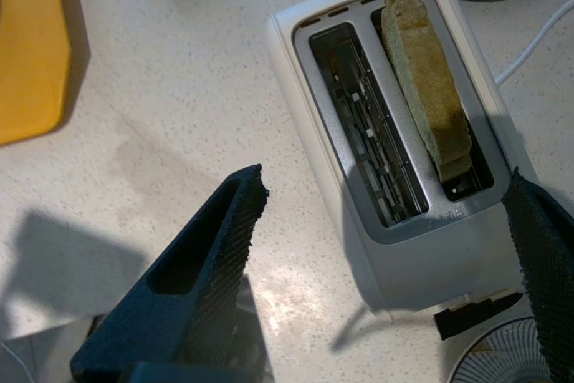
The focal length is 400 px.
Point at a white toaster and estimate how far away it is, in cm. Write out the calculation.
Position in the image: (420, 226)
Endpoints: (316, 181), (506, 108)
Apparent span = sqrt((506 - 316)**2 + (181 - 108)**2) = 204 px
Physical span ~ 12.4 cm
Distance = focal length * physical span / apparent span = 400 * 12.4 / 204 = 24.3 cm
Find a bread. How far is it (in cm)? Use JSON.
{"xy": [412, 44], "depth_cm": 18.0}
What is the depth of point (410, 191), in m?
0.243
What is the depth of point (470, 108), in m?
0.245
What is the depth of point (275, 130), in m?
0.413
